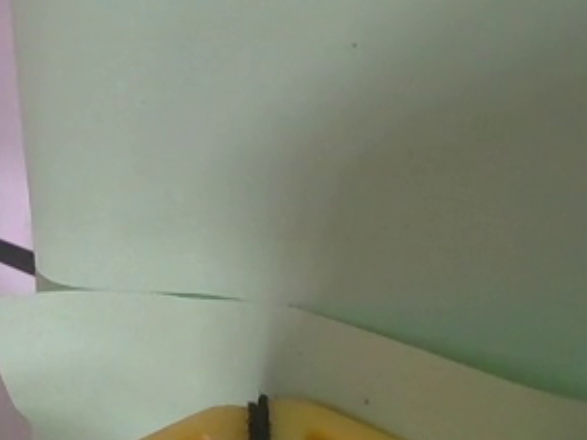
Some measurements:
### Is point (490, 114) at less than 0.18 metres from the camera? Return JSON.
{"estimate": true}

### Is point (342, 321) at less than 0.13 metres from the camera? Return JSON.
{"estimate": true}

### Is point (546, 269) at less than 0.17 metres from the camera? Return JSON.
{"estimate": true}

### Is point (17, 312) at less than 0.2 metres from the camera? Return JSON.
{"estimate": true}

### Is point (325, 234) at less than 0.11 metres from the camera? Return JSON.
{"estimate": true}

